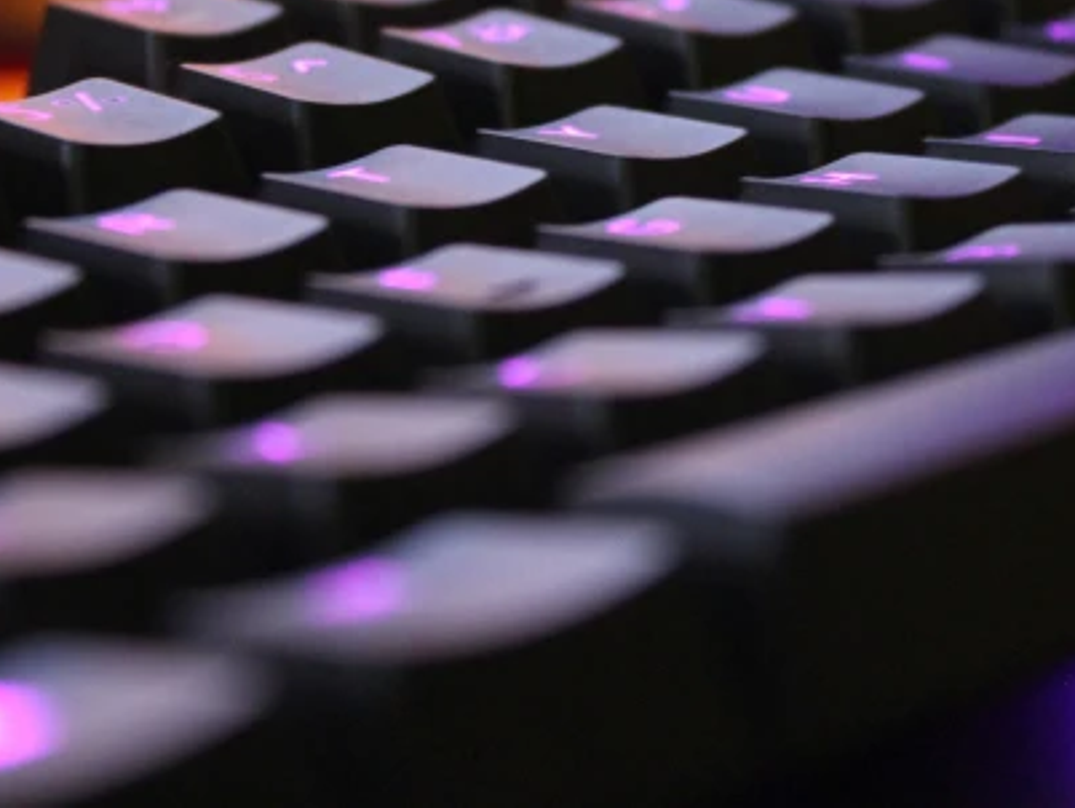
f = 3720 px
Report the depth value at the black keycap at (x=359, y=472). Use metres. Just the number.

0.161

